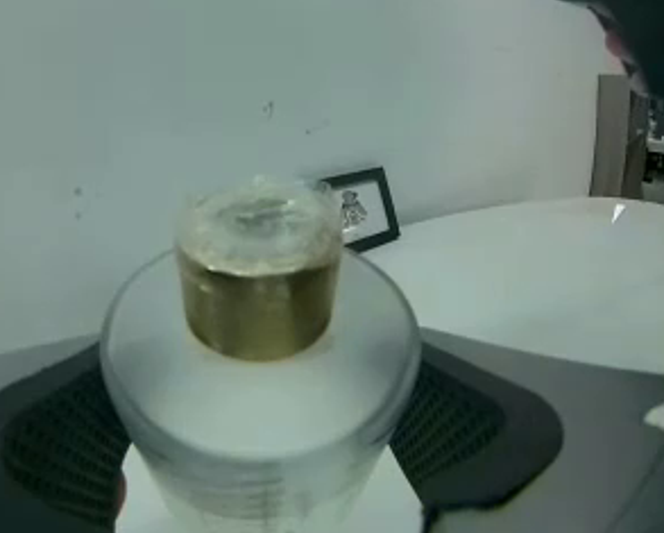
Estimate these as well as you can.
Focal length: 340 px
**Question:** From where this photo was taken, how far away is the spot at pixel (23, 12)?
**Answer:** That's 18.5 cm.

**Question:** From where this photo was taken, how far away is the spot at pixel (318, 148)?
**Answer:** That's 45.7 cm.

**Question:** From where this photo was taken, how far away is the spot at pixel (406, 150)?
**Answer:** That's 55.9 cm.

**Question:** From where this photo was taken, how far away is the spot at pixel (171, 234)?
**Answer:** That's 38.0 cm.

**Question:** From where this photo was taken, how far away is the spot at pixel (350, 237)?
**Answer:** That's 50.2 cm.

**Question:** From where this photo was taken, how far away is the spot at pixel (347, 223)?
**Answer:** That's 50.0 cm.

